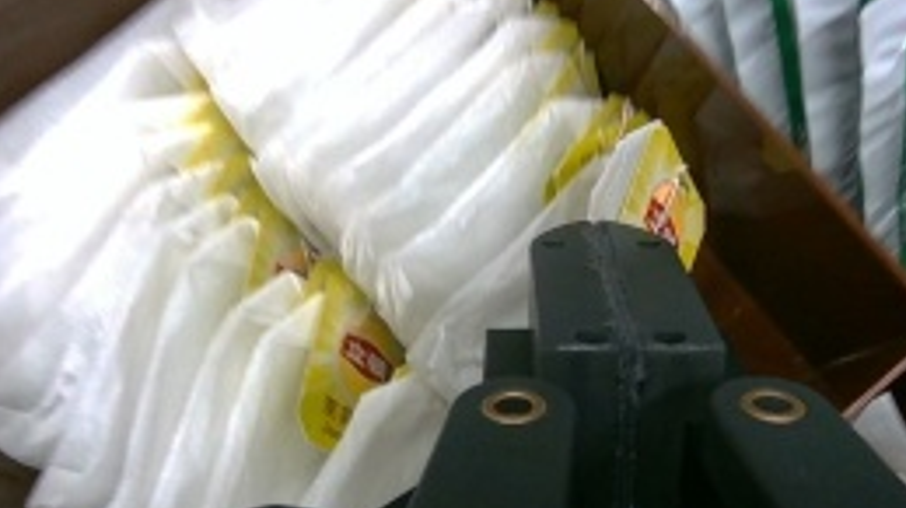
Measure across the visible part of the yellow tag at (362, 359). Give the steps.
Real size ~ 1.5 cm
Opposite edges: (308, 353), (398, 363)
Apparent size = sqrt((398 - 308)**2 + (363 - 353)**2) = 91 px
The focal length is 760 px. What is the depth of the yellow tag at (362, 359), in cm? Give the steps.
Distance from the camera = focal length * real size / apparent size = 760 * 1.5 / 91 = 12.5 cm
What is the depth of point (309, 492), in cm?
11.8
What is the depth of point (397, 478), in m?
0.122
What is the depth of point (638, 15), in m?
0.126
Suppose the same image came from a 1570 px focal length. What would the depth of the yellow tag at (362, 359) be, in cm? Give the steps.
Distance from the camera = focal length * real size / apparent size = 1570 * 1.5 / 91 = 25.9 cm
